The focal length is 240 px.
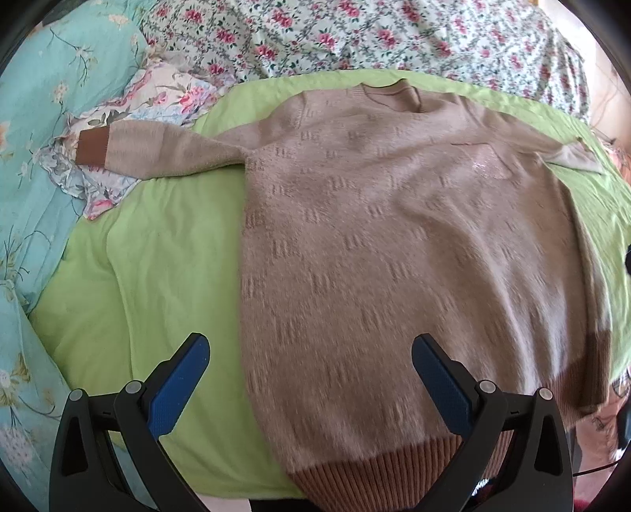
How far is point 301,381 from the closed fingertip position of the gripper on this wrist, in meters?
0.076

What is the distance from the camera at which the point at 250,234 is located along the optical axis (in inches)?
10.14

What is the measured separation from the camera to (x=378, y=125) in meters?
0.301

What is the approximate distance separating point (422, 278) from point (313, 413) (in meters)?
0.147

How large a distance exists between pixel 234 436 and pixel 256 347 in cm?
8.9

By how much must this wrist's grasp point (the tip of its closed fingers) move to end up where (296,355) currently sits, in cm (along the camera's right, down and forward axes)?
(-1.1, 4.0, 5.8)

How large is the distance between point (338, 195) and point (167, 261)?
221 millimetres

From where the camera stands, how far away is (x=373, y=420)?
0.153 metres

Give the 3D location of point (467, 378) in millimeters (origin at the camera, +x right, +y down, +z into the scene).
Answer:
(56, 41, 67)

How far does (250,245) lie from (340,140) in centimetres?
19.2

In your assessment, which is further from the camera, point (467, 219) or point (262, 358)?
point (467, 219)

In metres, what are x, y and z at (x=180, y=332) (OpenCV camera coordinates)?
(-0.133, 0.070, 0.216)

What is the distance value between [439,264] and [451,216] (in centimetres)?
6.5

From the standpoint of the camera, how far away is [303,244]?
238 millimetres

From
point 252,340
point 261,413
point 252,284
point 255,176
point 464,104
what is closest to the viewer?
point 261,413

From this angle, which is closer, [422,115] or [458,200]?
[458,200]

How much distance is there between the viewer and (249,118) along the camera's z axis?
0.390m

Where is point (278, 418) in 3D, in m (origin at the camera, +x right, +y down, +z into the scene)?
(-0.026, 0.123, 0.165)

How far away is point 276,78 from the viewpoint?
0.448 meters

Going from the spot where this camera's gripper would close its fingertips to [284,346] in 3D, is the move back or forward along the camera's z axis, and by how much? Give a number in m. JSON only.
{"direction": "forward", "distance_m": 0.064}

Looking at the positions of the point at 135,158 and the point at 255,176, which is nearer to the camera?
the point at 255,176

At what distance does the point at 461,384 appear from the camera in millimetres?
65

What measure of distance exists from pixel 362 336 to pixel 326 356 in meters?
0.033

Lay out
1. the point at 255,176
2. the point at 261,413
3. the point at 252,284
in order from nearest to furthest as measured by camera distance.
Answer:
the point at 261,413, the point at 252,284, the point at 255,176

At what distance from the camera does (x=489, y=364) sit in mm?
150

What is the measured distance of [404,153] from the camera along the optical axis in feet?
0.930

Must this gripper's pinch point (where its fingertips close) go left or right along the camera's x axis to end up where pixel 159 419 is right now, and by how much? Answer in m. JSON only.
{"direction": "left", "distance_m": 0.049}
